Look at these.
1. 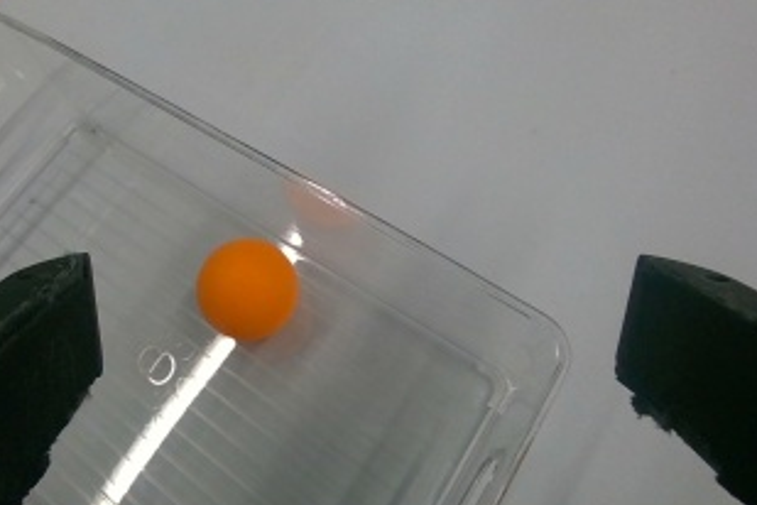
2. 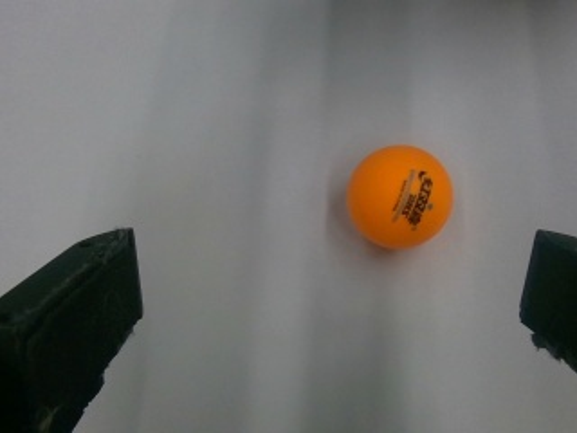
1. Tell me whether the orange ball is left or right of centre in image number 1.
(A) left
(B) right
(A) left
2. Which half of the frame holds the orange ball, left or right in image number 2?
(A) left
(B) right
(B) right
